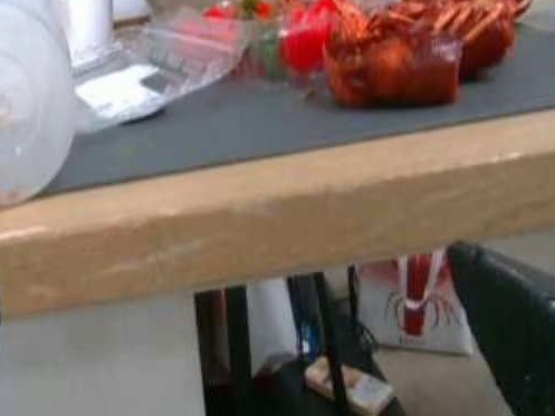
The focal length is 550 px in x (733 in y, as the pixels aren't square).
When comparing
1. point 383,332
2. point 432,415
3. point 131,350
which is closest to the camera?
point 131,350

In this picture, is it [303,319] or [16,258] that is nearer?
[16,258]

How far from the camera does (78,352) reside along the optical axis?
0.882 m

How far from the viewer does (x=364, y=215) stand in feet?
0.620

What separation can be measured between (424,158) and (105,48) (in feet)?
1.190

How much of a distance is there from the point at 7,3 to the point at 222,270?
10.0 centimetres

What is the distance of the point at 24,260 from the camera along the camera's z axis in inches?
6.63

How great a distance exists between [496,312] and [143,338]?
850mm

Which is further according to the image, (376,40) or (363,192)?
(376,40)

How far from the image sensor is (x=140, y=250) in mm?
176

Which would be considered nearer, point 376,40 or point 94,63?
point 376,40

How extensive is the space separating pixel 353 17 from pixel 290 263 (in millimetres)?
144

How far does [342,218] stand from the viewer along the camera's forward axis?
7.39 inches

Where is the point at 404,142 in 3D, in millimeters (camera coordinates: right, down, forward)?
(46, -18, 214)

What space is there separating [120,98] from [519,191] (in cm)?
21.8

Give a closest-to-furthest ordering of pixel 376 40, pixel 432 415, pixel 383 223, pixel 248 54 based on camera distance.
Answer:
pixel 383 223
pixel 376 40
pixel 248 54
pixel 432 415

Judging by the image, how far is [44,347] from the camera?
866mm

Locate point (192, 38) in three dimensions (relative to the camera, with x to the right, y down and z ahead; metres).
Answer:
(-0.052, -0.079, 0.339)

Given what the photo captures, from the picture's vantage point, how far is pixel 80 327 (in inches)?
34.40

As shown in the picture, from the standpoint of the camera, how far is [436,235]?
0.639ft

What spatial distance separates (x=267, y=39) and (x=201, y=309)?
969 millimetres

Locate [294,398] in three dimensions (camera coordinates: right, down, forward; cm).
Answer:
(3.7, 32.6, 124.9)

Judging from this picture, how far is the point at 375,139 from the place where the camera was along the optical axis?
0.722ft
